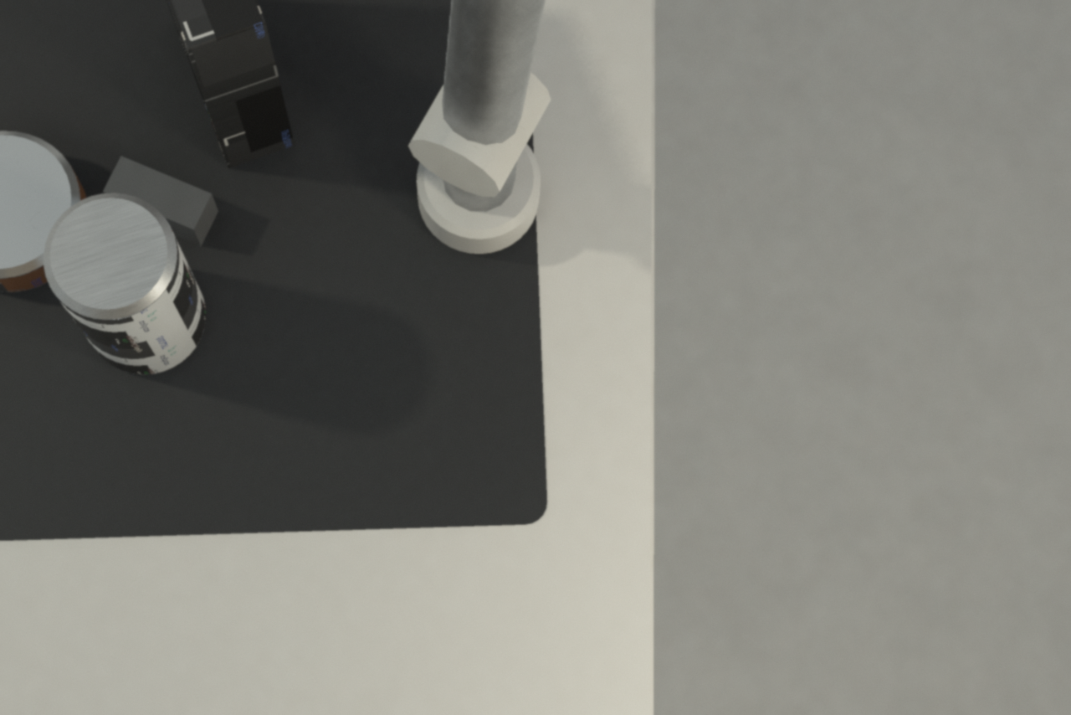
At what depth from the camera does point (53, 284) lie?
3.176 feet

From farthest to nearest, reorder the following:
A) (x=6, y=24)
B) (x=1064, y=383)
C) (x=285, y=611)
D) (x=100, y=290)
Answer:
1. (x=1064, y=383)
2. (x=6, y=24)
3. (x=285, y=611)
4. (x=100, y=290)

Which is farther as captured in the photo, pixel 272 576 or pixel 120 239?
pixel 272 576

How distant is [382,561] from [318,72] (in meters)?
0.29

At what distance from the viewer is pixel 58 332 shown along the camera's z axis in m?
1.08

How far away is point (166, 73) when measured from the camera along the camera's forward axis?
1126 millimetres

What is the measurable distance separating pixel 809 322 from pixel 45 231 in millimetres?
917

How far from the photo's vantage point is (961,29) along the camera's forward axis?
1895 mm

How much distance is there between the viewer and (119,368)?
1.07 m

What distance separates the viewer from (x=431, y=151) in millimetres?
985

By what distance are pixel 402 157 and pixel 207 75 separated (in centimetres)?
16.2

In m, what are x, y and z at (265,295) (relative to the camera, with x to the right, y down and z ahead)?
(-0.151, -0.034, 1.095)

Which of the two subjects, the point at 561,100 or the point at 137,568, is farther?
the point at 561,100

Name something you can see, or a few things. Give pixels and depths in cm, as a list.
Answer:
- can (125, 282): 96.7 cm

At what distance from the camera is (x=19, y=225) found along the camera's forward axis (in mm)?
1063

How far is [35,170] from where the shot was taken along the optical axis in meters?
1.07

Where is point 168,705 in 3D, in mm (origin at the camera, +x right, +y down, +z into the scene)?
(-195, 185, 1038)

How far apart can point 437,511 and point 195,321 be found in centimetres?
16.7
